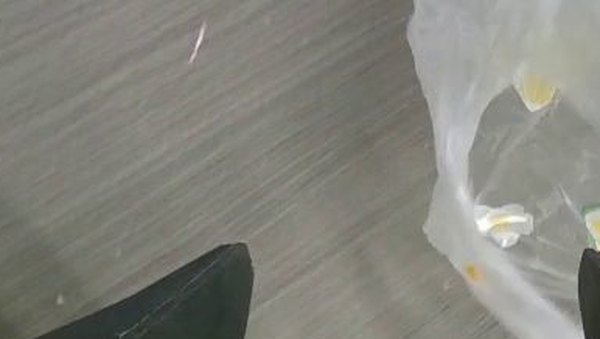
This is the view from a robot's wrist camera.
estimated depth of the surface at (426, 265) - 39.0 cm
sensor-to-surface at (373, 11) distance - 41.8 cm
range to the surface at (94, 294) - 38.3 cm
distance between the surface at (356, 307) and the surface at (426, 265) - 4.8 cm
